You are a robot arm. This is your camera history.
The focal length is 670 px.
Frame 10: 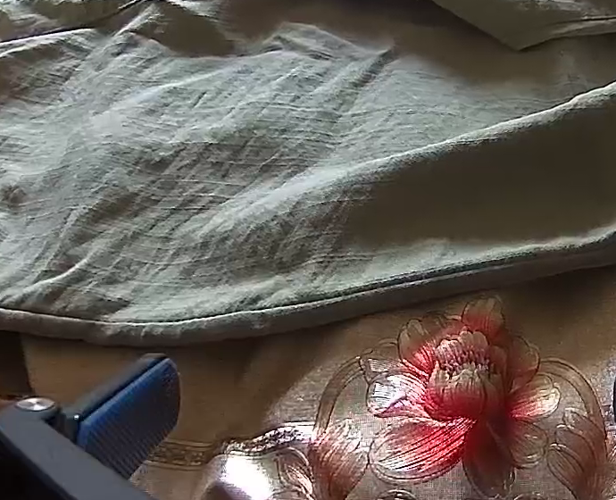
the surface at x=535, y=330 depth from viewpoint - 18.9 centimetres
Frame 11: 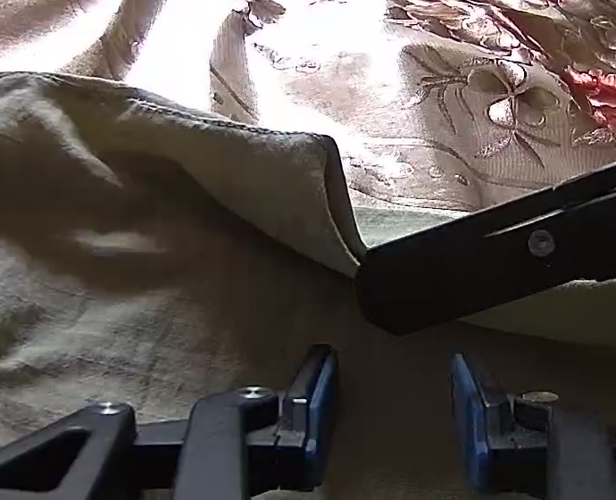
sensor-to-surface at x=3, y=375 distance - 14.8 centimetres
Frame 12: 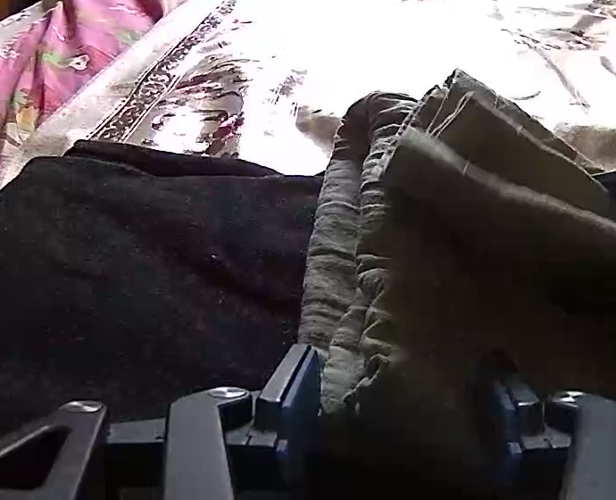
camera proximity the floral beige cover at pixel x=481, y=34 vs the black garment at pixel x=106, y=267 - The black garment
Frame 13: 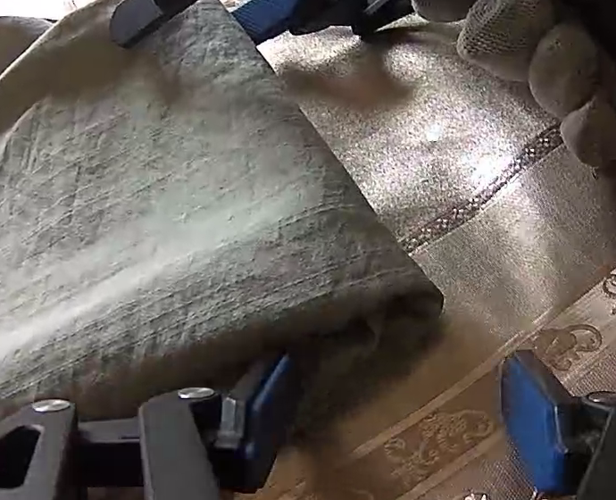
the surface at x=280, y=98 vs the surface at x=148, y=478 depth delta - 13.2 centimetres
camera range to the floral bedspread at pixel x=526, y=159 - 19.3 centimetres
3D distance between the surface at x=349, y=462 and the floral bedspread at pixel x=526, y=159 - 10.4 centimetres
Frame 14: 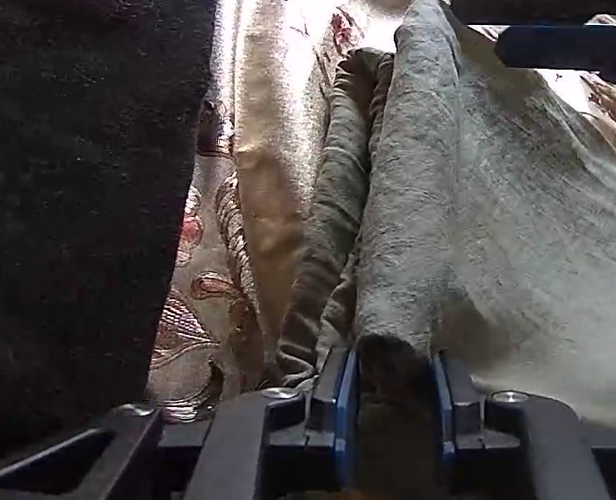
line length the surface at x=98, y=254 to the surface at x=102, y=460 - 10.0 centimetres
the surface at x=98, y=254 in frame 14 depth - 17.5 centimetres
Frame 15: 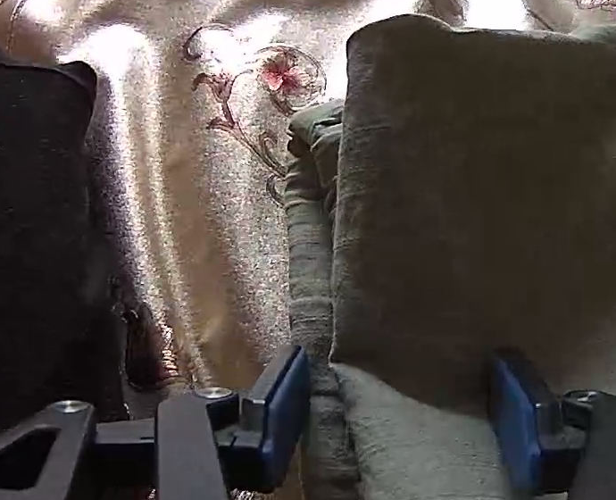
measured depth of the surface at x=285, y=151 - 22.2 centimetres
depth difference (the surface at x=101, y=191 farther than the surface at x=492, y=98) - 4.9 centimetres
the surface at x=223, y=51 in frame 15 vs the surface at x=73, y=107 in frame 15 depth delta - 4.3 centimetres
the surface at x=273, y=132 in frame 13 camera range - 20.7 centimetres
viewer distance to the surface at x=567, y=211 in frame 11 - 11.5 centimetres
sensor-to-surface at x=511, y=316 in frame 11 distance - 16.7 centimetres
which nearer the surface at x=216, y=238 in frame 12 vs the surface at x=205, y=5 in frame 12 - The surface at x=216, y=238 in frame 12
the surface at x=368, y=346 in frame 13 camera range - 17.0 centimetres
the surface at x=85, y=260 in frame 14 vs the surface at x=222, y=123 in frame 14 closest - The surface at x=85, y=260 in frame 14
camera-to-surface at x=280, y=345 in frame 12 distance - 20.3 centimetres
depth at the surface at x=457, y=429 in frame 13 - 15.5 centimetres
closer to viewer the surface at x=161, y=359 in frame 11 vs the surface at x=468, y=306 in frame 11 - The surface at x=468, y=306 in frame 11
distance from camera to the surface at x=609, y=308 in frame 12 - 15.7 centimetres
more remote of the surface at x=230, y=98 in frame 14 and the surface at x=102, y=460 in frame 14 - The surface at x=230, y=98 in frame 14
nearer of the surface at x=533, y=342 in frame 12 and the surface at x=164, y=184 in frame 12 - The surface at x=533, y=342 in frame 12
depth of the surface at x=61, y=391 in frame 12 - 16.3 centimetres
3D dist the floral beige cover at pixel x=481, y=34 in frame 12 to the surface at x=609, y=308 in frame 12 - 49.3 centimetres
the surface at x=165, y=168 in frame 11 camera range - 20.0 centimetres
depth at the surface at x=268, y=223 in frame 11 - 18.7 centimetres
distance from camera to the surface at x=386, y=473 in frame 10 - 16.5 centimetres
